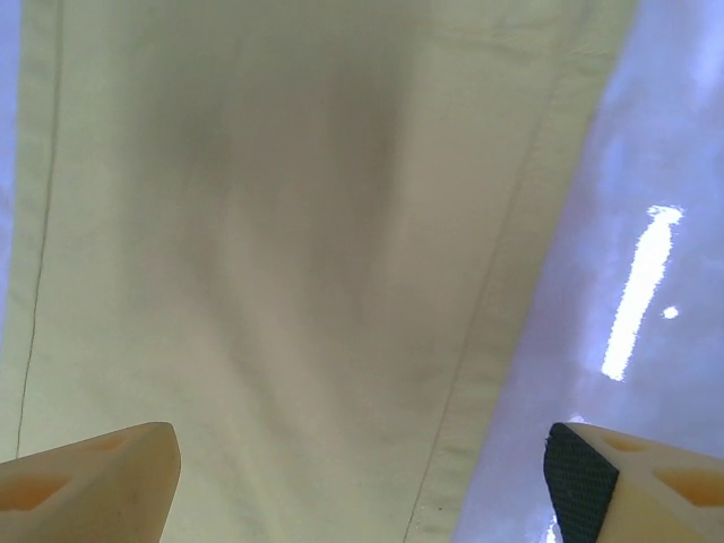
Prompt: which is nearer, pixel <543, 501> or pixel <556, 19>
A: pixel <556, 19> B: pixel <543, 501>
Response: A

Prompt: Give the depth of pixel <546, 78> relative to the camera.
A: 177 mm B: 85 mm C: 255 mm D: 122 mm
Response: D

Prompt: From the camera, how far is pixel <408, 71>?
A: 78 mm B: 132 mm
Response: B

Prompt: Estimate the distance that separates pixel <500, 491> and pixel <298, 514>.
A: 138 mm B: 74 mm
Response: B

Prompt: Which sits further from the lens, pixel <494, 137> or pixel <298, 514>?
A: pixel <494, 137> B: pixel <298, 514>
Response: B

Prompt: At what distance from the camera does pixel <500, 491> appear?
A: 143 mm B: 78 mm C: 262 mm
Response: A

